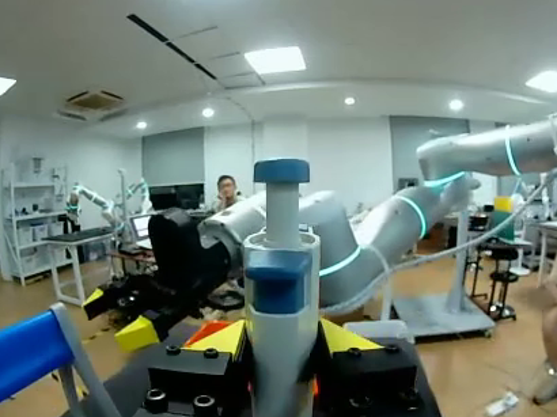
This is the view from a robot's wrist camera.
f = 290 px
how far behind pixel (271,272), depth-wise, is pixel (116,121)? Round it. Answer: approximately 416 centimeters
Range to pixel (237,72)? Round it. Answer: approximately 331 centimeters
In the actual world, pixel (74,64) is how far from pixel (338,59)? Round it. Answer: approximately 297 centimeters
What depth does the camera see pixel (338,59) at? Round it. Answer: approximately 299 centimeters
